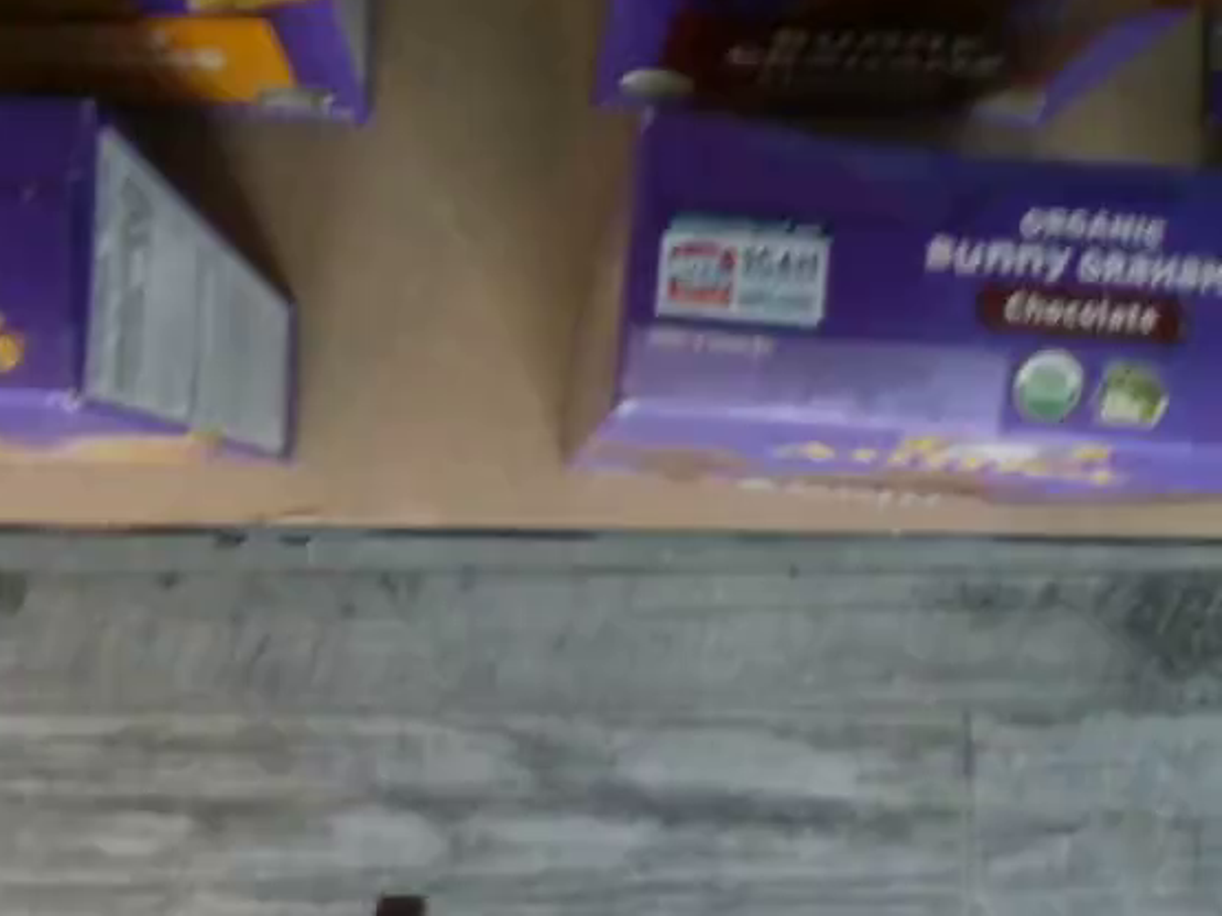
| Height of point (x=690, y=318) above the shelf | 202 mm |
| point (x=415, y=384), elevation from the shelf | 0 mm |
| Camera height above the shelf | 399 mm |
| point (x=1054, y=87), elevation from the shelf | 38 mm |
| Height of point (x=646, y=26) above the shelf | 67 mm |
